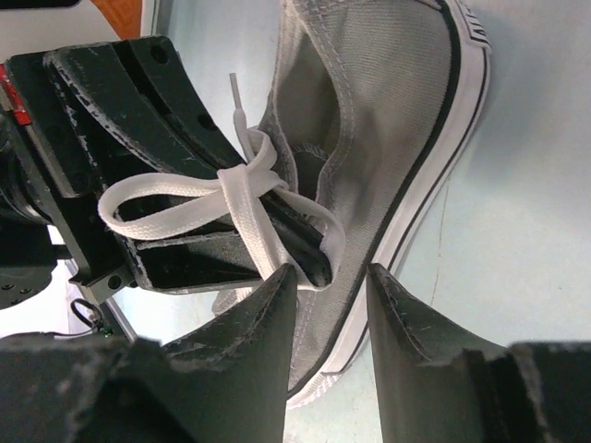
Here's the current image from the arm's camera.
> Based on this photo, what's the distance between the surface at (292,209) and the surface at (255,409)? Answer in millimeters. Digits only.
82
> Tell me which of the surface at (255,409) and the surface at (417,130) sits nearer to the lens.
surface at (255,409)
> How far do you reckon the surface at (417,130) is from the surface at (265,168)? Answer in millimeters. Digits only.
57
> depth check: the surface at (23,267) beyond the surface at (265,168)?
Yes
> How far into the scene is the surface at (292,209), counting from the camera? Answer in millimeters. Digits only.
156
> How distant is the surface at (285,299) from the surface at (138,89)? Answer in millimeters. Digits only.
103
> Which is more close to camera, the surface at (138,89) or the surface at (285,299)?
surface at (285,299)
